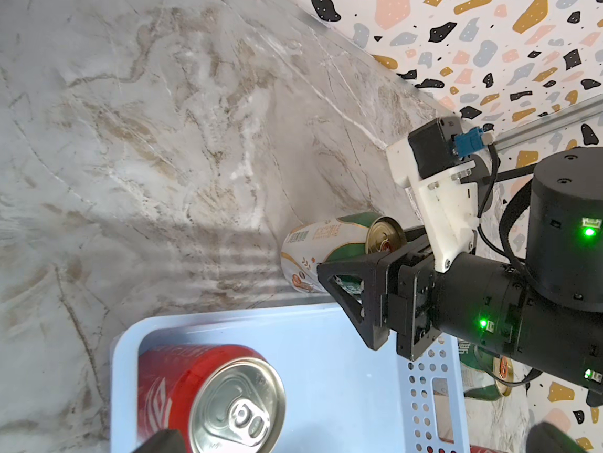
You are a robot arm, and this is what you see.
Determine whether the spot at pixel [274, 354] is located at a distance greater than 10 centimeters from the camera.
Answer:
yes
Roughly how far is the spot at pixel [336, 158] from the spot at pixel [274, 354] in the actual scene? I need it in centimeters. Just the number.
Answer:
22.7
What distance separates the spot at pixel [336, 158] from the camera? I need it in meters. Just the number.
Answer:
0.435
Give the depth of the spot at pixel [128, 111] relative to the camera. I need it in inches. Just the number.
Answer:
11.9
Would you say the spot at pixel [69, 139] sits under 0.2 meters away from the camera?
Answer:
no
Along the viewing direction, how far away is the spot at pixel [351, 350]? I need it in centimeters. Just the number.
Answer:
38.8
